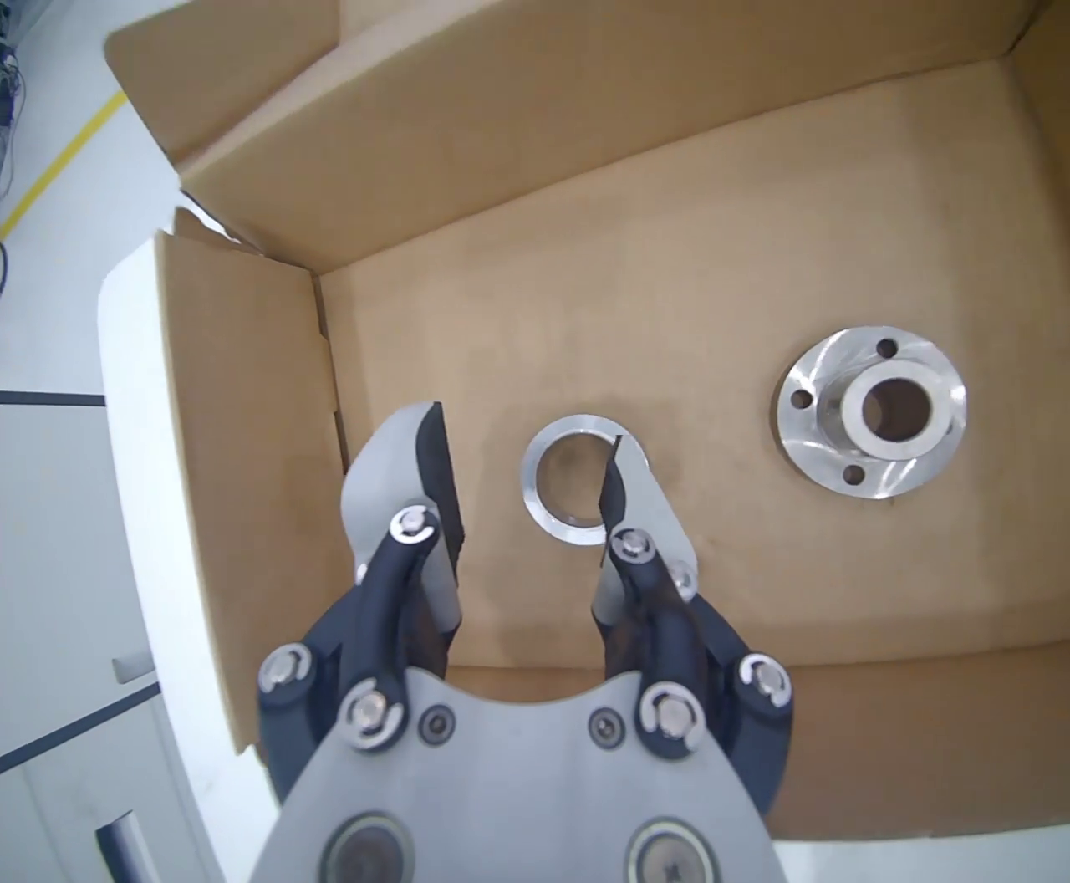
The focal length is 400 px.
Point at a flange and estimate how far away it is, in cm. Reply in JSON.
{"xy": [919, 467], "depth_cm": 12.2}
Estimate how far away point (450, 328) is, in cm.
18.1
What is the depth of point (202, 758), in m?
0.256
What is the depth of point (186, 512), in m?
0.143
